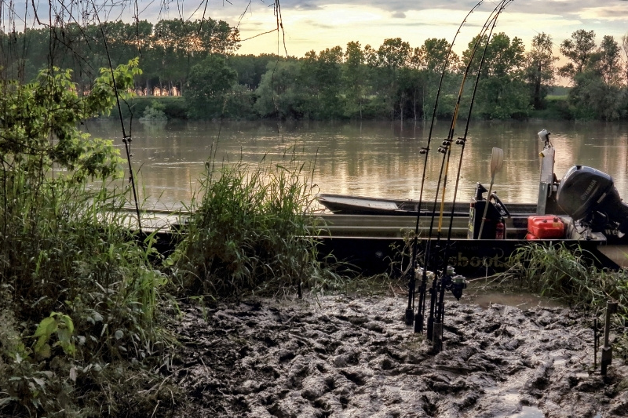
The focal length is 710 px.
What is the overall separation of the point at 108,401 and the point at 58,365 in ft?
1.02

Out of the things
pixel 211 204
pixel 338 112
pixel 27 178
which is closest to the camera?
pixel 27 178

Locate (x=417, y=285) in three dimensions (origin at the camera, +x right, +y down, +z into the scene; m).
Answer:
(1.01, 0.74, 6.98)

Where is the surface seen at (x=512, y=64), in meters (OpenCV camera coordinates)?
(14.85, -10.77, 51.94)

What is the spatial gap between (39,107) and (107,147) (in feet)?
3.00

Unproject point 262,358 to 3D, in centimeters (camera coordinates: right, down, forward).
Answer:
(-33, 96, 466)

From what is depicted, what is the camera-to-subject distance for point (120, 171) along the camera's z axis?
6004mm

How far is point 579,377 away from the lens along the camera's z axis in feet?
14.2

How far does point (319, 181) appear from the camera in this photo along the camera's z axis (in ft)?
74.7

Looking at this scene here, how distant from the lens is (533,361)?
472 cm

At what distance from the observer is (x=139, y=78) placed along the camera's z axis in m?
5.50

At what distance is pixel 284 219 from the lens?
645cm

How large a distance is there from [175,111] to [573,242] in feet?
97.2

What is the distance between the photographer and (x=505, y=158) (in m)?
29.0

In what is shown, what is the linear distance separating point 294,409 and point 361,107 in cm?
4870

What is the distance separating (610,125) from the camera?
171 feet

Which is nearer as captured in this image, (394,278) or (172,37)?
(172,37)

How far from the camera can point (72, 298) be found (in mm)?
4165

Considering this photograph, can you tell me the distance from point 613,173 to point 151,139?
72.8ft

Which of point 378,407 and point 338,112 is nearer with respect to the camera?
point 378,407

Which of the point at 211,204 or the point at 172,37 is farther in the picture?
the point at 211,204

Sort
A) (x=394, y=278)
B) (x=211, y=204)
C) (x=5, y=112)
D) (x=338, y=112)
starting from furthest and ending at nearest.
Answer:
1. (x=338, y=112)
2. (x=394, y=278)
3. (x=211, y=204)
4. (x=5, y=112)

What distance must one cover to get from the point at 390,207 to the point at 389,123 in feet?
134
